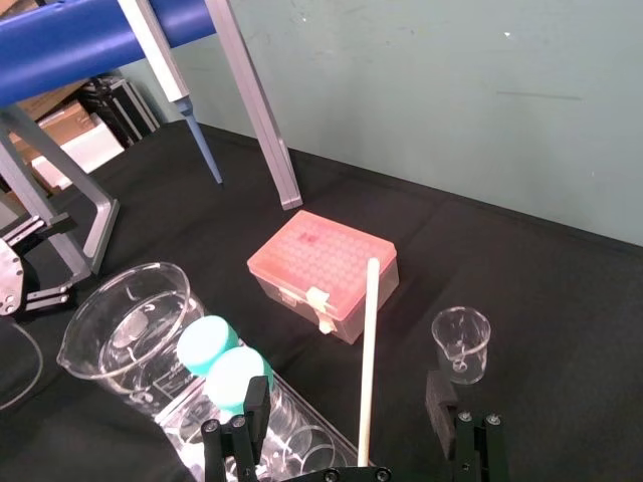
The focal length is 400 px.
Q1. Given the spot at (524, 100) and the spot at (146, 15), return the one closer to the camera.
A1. spot at (146, 15)

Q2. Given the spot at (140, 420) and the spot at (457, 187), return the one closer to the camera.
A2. spot at (140, 420)

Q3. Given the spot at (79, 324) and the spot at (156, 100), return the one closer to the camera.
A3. spot at (79, 324)

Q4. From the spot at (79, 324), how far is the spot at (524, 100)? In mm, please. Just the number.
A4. 646

